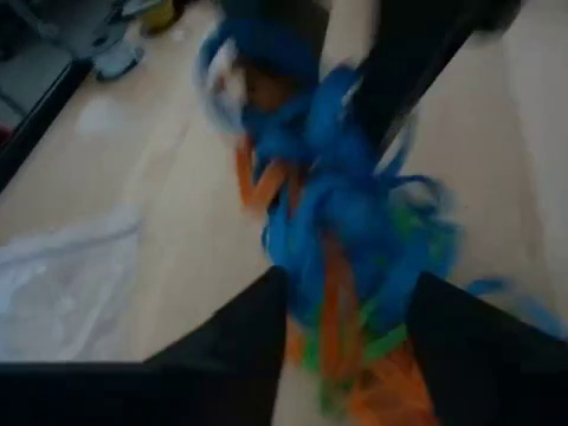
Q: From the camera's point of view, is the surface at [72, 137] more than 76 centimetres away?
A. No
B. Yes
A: A. No
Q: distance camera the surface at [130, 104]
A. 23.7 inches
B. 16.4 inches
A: B. 16.4 inches
